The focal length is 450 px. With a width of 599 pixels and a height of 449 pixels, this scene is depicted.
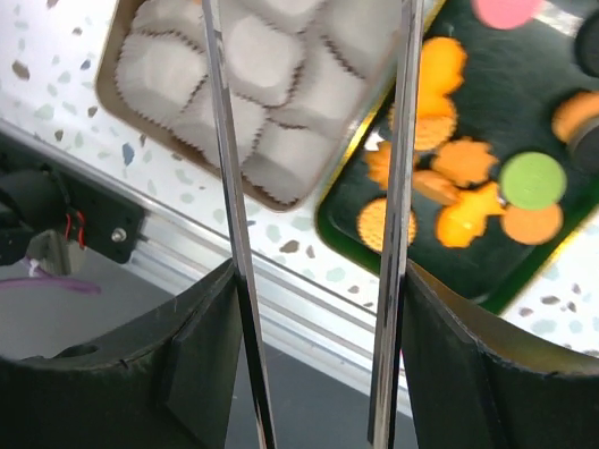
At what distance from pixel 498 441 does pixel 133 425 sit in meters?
0.05

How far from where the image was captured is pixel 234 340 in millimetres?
130

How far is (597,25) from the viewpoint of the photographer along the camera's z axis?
0.894ft

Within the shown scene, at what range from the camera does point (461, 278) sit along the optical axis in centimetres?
38.4

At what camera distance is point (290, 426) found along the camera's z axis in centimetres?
50.1

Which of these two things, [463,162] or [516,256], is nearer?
[463,162]

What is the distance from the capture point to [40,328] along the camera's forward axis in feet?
1.79

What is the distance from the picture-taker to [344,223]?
1.289 ft

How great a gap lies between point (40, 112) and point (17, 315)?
259mm

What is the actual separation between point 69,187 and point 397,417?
402 mm

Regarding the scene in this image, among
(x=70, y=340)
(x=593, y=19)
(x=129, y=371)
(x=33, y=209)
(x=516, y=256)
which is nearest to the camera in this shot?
(x=129, y=371)

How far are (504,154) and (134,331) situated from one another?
0.32m

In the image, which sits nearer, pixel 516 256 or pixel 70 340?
pixel 516 256

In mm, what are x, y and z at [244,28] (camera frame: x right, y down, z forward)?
(-42, -152, 345)

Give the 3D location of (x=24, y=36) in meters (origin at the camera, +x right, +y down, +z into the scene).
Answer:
(-0.246, -0.168, 0.406)

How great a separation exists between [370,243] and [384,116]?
0.348 feet

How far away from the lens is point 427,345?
0.350 feet

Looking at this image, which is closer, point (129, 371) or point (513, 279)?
point (129, 371)

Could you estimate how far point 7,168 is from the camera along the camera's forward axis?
17.94 inches

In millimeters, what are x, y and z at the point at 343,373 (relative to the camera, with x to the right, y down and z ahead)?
(45, 152, 456)

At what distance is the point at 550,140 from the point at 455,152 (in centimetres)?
7.2

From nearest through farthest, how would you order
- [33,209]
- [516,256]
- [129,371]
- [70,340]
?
[129,371], [516,256], [33,209], [70,340]

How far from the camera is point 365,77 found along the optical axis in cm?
32.0
